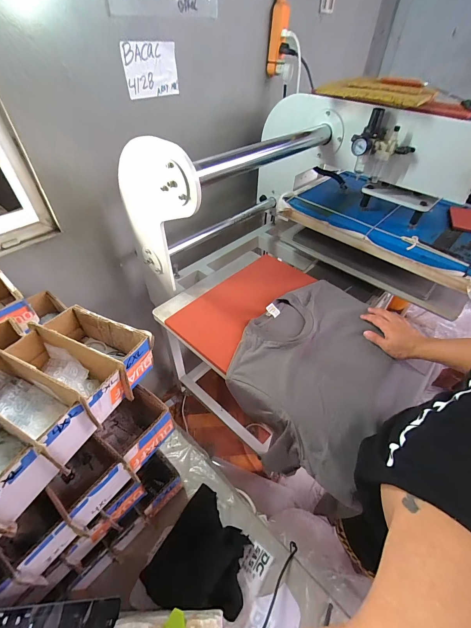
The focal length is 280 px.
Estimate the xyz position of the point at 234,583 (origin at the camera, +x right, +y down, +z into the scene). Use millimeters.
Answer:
(-1, 421, 426)

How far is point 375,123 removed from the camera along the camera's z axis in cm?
68.3

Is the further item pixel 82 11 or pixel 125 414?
pixel 82 11

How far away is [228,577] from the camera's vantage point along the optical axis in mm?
427

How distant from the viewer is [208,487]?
0.532m

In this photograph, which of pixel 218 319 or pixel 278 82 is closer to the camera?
pixel 218 319

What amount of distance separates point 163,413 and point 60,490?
174mm

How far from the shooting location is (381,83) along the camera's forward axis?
0.658 metres

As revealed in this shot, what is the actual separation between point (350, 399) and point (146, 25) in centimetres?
96.0

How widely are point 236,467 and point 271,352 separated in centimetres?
84.6

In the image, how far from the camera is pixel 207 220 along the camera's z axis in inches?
47.28

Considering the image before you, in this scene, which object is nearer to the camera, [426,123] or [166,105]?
[426,123]

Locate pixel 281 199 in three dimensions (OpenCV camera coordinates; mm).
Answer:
(145, -361, 864)

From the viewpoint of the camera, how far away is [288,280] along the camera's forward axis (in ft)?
2.569

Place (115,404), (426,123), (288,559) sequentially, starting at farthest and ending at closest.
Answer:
(426,123), (288,559), (115,404)

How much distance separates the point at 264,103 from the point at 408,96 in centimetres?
48.9

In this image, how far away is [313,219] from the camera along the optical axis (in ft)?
2.740

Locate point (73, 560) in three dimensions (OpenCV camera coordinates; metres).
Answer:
(-0.227, 0.348, 0.390)

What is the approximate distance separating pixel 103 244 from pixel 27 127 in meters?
0.301

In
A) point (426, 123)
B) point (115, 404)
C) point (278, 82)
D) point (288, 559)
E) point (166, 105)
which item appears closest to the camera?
point (115, 404)

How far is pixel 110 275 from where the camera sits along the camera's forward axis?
87.9 cm

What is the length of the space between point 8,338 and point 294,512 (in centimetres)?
89.8

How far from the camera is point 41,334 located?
1.372 ft
